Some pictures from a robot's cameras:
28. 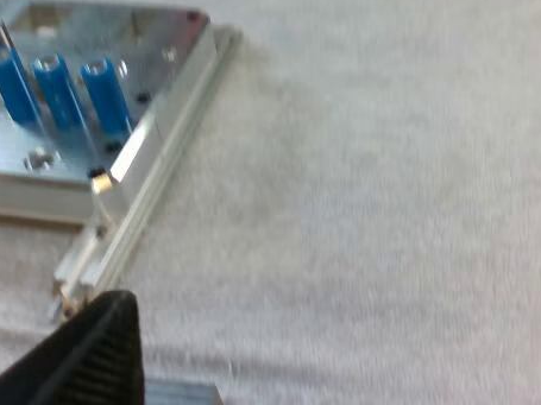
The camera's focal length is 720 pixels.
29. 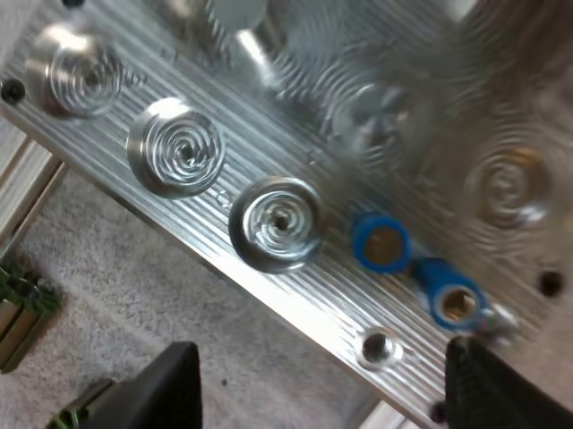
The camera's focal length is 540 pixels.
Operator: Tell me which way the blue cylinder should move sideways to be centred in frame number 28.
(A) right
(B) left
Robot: (A) right
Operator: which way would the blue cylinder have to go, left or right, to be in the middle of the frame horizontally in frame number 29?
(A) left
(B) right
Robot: (A) left
